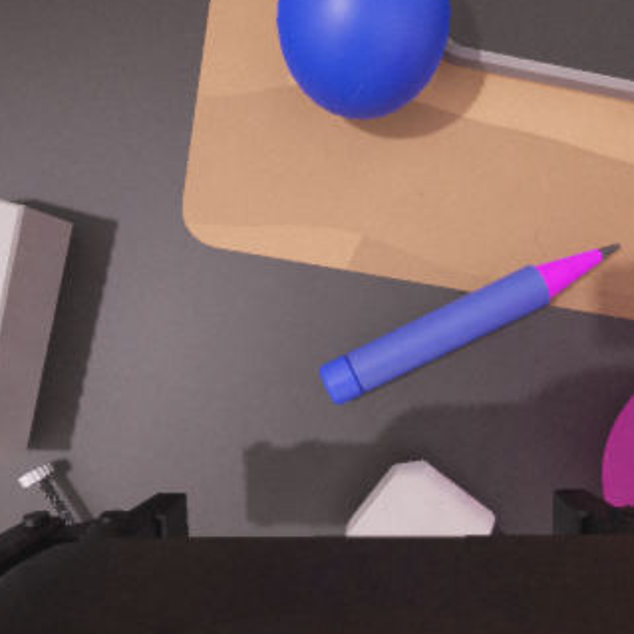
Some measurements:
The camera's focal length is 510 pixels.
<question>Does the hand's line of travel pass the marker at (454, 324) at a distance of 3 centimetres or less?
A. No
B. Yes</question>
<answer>A. No</answer>
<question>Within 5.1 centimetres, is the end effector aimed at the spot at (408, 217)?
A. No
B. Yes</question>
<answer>A. No</answer>
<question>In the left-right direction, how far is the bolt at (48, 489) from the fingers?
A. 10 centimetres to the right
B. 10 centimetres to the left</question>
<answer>B. 10 centimetres to the left</answer>
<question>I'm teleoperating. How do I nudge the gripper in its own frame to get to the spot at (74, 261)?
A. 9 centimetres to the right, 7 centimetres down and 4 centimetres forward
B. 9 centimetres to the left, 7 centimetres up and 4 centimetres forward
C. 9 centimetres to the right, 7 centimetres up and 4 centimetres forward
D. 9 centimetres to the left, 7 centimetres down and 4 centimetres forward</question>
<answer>B. 9 centimetres to the left, 7 centimetres up and 4 centimetres forward</answer>
